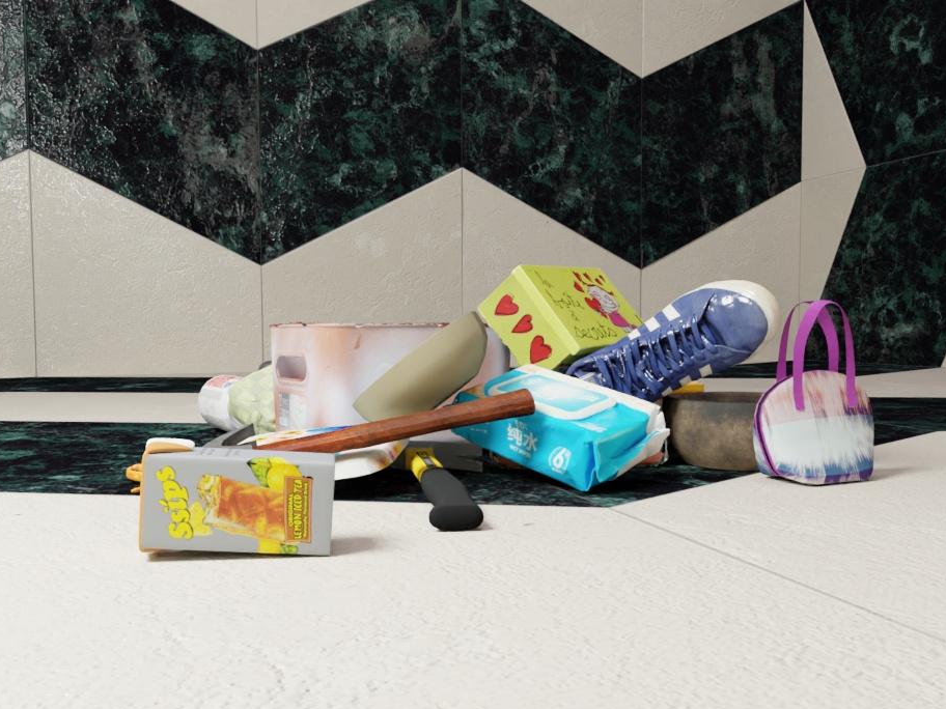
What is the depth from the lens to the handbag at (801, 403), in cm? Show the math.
Edge pixels: (814, 300), (814, 485)
True size across the line of sight: about 17.5 cm
Size in the image = 485 - 300 = 185 px
Focal length: about 950 px
Distance = focal length * true size / size in the image = 950 * 17.5 / 185 = 89.9 cm
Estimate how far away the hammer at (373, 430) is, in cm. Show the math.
Edge pixels: (211, 446), (534, 402)
True size across the line of sight: about 28.5 cm
Size in the image = sqrt((534 - 211)^2 + (446 - 402)^2) = 326 px
Distance = focal length * true size / size in the image = 950 * 28.5 / 326 = 83.1 cm
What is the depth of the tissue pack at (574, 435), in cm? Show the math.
Edge pixels: (458, 393), (651, 456)
True size across the line of sight: about 19.8 cm
Size in the image = sqrt((651 - 458)^2 + (456 - 393)^2) = 203 px
Distance = focal length * true size / size in the image = 950 * 19.8 / 203 = 92.7 cm
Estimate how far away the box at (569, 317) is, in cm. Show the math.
Edge pixels: (511, 356), (610, 280)
True size across the line of sight: about 14.6 cm
Size in the image = sqrt((610 - 511)^2 + (356 - 280)^2) = 125 px
Distance = focal length * true size / size in the image = 950 * 14.6 / 125 = 111.0 cm
